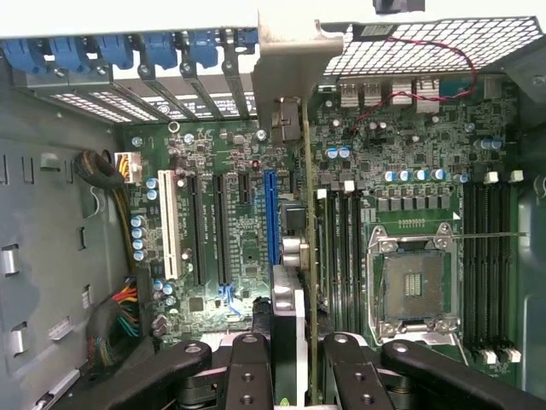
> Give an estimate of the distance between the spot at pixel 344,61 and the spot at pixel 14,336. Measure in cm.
23 centimetres
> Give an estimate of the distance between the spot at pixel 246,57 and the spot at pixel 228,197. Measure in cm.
13 centimetres
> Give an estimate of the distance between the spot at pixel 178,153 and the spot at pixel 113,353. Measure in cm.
15 centimetres
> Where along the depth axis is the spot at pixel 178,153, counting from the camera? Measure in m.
0.27 metres
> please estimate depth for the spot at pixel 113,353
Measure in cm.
22 centimetres
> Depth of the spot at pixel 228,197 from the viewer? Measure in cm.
27 centimetres
